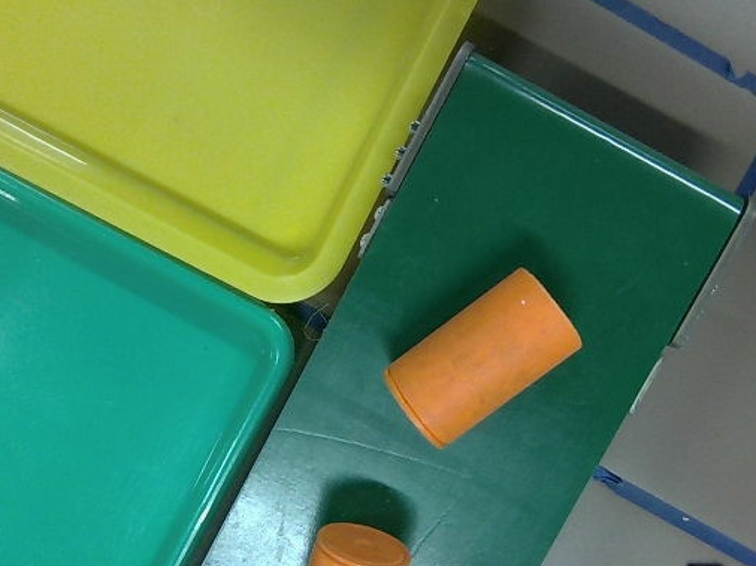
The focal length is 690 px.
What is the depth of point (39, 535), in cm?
41.5
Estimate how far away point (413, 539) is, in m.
0.344
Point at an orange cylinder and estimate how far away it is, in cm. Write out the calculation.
Position in the image: (511, 336)
Endpoints: (406, 414), (556, 303)
Span in pixels = sqrt((556 - 406)^2 + (414 - 303)^2) = 187 px
True span: about 8.3 cm
Depth = focal length * true span / span in pixels = 690 * 8.3 / 187 = 30.6 cm
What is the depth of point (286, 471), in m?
0.341
